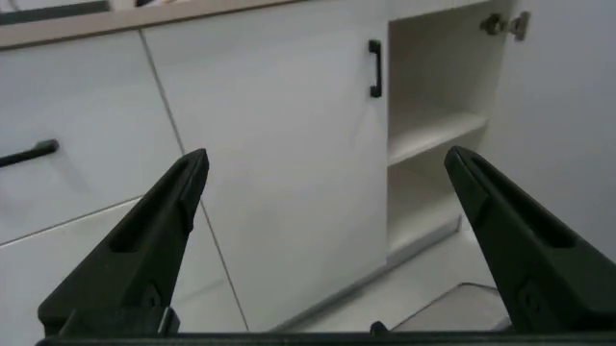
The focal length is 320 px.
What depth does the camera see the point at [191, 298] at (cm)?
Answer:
Estimated at 57.7 cm.
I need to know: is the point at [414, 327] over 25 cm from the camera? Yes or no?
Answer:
Yes
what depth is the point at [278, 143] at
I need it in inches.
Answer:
Looks like 21.2 in.
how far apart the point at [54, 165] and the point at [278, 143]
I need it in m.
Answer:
Approximately 0.312 m.
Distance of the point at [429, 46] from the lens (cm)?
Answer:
Close to 92.5 cm.
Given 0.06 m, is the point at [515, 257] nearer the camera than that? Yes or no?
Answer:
No
